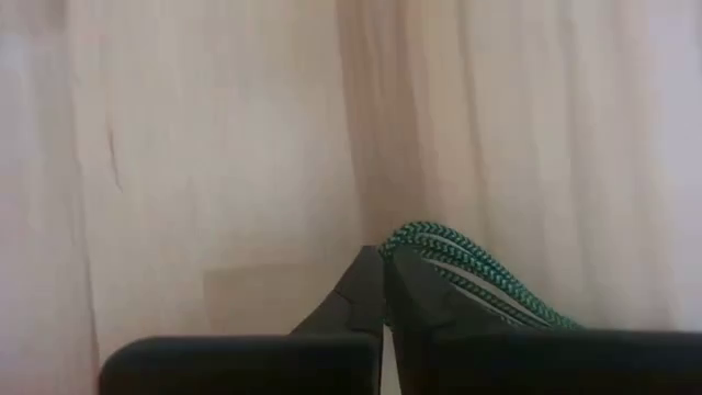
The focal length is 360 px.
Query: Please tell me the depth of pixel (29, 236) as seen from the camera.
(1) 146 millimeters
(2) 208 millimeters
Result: 1
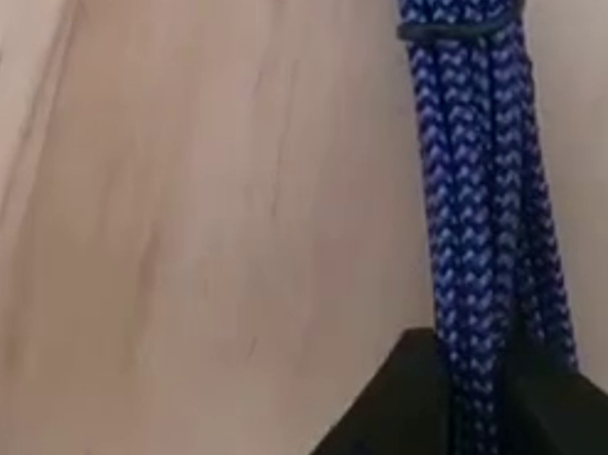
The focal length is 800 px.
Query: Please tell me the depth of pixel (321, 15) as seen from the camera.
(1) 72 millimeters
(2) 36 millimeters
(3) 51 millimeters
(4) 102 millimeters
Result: 4
